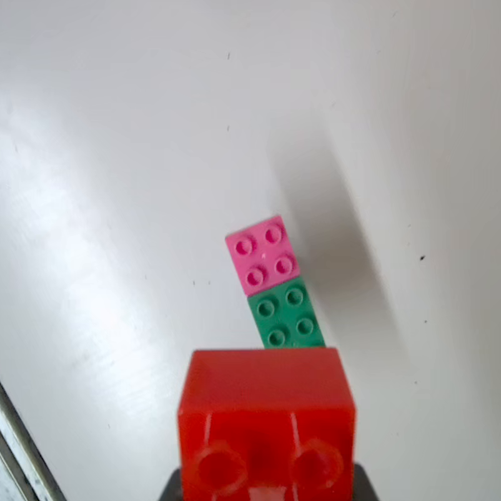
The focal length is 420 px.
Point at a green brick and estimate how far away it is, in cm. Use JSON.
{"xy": [281, 307], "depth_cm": 23.1}
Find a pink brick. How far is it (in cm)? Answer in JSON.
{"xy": [260, 247], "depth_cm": 22.7}
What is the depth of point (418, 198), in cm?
31.8
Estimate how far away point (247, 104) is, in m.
0.302
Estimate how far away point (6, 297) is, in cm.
30.7
